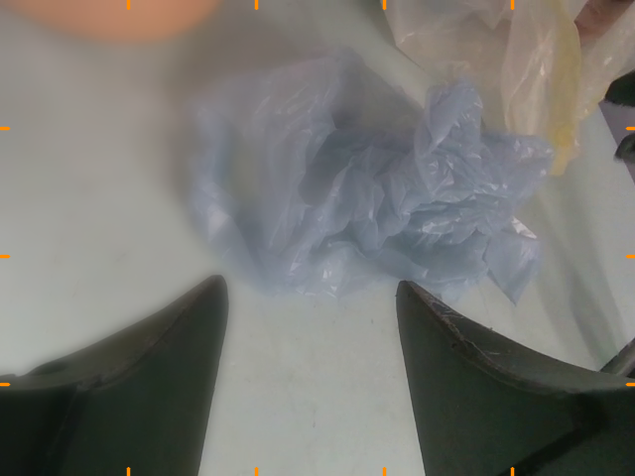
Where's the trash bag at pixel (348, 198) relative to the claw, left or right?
It's right for the trash bag at pixel (348, 198).
